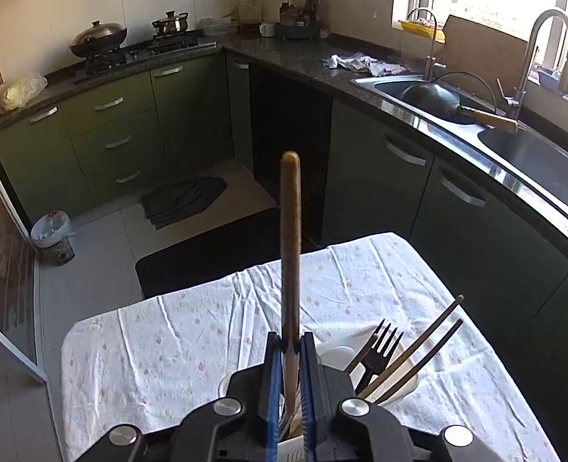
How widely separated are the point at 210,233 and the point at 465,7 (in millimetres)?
1588

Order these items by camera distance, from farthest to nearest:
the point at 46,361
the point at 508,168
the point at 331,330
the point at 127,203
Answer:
1. the point at 127,203
2. the point at 46,361
3. the point at 508,168
4. the point at 331,330

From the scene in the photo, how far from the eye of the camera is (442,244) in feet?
2.564

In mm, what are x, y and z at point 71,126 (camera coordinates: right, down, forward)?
(-1034, -537, 1327)

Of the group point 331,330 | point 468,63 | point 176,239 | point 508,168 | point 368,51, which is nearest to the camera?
point 331,330

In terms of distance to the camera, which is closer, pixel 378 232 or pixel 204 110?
pixel 378 232

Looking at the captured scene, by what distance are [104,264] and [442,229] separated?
1.479 meters

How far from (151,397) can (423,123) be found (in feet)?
2.621

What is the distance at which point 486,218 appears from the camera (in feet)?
2.062

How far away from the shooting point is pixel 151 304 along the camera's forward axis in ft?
1.493

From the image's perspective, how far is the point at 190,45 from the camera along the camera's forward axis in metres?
1.550

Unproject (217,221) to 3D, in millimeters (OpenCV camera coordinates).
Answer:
(-340, -51, 1680)

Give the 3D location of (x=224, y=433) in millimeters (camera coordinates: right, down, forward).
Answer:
(-15, 48, 68)

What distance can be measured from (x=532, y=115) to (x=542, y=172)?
22.5 cm

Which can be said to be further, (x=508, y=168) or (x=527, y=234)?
(x=508, y=168)

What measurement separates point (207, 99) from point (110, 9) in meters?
0.908

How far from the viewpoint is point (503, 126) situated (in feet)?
2.377

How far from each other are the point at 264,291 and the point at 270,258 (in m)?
0.992

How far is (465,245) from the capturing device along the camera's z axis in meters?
0.709

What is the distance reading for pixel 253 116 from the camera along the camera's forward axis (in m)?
1.535

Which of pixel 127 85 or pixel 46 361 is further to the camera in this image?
pixel 127 85

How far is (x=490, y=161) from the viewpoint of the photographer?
62.2 centimetres

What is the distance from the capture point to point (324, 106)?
1025 millimetres
